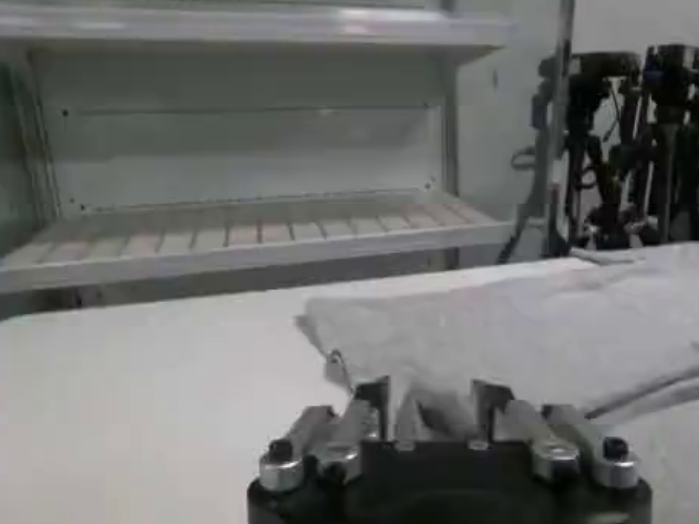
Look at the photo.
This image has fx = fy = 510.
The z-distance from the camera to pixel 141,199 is 116.1 centimeters.
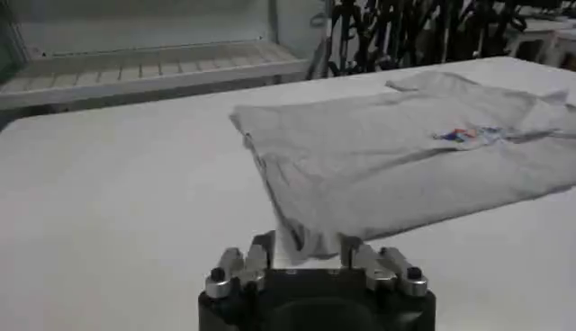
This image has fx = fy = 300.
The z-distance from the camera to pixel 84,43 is 104.4 centimeters.
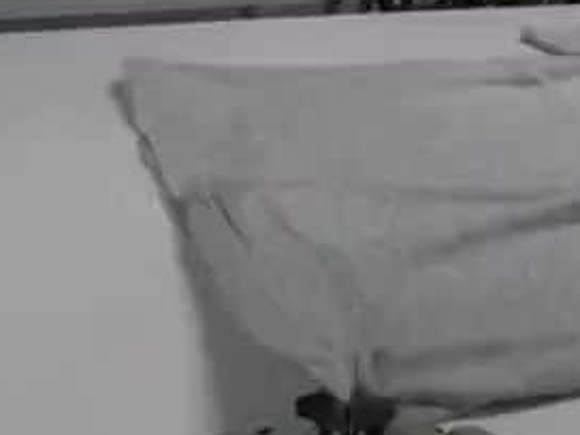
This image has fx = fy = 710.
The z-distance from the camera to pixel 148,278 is 28.8 centimeters.
